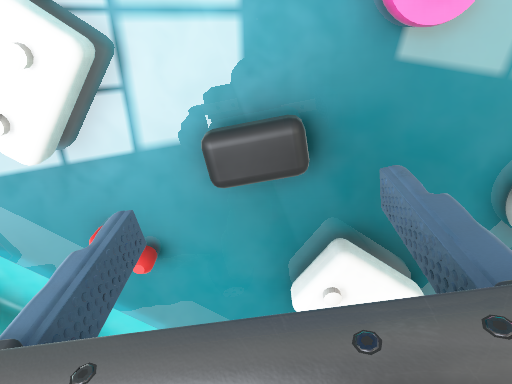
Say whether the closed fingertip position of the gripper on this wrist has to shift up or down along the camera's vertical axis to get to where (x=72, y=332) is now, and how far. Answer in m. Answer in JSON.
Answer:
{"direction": "down", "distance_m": 0.035}

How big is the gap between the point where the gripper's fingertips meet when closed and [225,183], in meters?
0.047

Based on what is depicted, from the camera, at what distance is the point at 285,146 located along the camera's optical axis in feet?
0.601

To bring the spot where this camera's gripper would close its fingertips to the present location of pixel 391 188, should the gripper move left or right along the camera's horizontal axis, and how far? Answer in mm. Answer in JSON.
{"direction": "right", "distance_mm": 52}

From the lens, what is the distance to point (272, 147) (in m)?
0.183

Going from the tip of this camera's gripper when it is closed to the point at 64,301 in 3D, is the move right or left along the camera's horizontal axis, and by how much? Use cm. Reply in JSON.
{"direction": "left", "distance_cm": 5.8}

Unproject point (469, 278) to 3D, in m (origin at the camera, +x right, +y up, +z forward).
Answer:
(0.051, -0.021, 0.080)

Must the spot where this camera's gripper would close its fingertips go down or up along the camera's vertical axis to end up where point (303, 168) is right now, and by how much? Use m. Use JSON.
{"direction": "up", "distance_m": 0.021}

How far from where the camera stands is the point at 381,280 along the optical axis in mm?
217

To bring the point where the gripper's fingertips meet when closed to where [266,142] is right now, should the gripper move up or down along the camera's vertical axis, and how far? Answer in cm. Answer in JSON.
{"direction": "up", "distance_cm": 3.4}

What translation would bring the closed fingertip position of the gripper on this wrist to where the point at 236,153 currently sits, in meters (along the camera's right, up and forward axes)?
(-0.011, 0.029, 0.033)

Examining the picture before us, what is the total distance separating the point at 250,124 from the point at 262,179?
0.032m

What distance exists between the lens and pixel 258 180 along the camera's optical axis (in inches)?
7.65

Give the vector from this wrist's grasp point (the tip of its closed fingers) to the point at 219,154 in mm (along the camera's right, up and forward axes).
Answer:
(-20, 28, 33)

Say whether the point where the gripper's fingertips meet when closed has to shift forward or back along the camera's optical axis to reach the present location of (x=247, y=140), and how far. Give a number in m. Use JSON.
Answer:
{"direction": "forward", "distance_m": 0.030}

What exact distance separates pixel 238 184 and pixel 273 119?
4.2 centimetres

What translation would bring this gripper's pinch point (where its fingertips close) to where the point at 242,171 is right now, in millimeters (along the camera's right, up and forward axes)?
(-8, 19, 38)

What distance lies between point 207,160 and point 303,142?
5.5cm

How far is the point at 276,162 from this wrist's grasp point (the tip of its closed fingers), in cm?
4.4

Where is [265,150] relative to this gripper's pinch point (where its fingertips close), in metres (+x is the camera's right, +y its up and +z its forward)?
(0.005, 0.030, 0.032)
